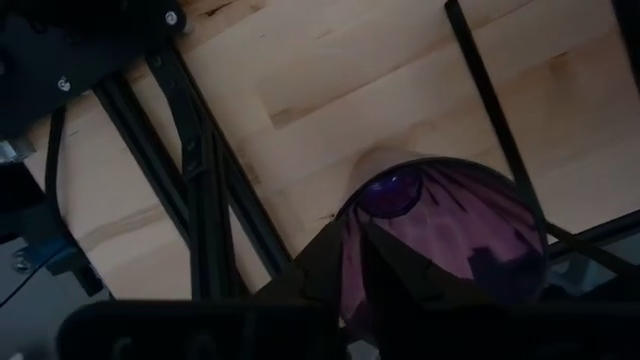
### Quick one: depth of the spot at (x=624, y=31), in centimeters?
Estimated at 25.0 cm.

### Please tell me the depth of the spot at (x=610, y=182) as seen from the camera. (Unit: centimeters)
Around 27.3 cm.

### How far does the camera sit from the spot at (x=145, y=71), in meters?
0.271 m from the camera.

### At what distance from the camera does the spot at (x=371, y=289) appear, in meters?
0.087 m, roughly.

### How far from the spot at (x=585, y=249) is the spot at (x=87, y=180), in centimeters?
It's about 44.8 cm.

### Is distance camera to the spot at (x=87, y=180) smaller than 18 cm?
No

